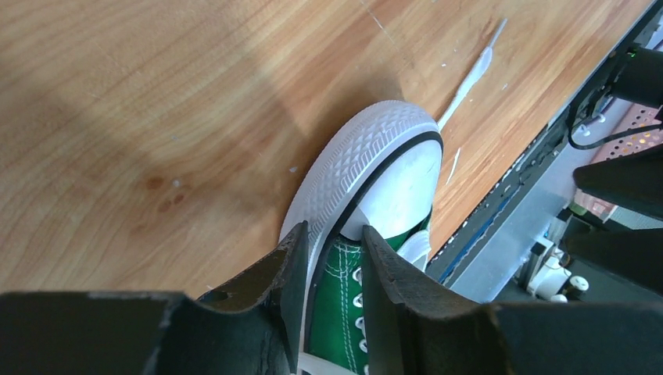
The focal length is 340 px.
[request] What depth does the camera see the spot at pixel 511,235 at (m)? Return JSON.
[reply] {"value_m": 0.555}
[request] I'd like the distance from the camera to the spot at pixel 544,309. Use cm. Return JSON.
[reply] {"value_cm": 3.4}
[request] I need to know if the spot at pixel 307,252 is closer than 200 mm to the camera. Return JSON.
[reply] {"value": true}
